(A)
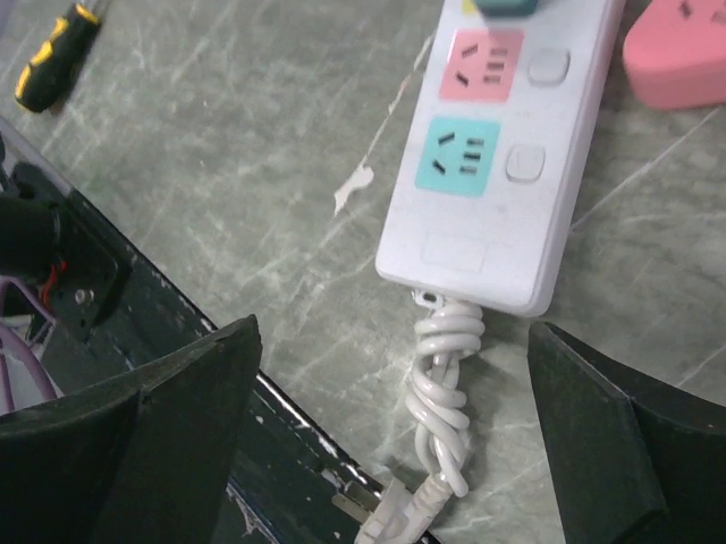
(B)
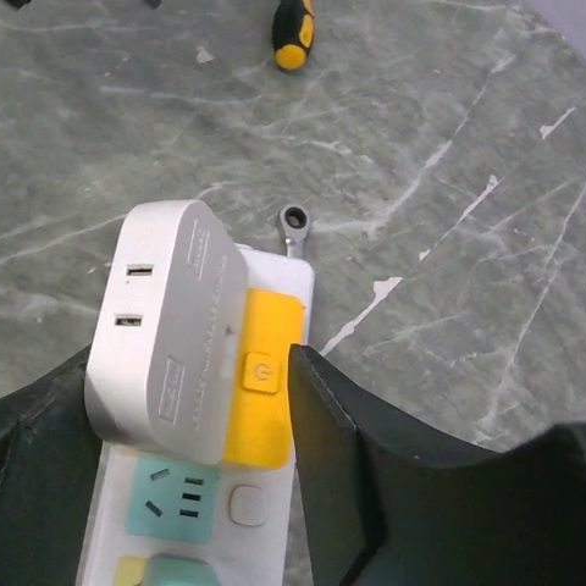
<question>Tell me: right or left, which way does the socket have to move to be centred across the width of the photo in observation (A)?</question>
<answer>left</answer>
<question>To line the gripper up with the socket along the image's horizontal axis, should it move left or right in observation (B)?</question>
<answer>left</answer>
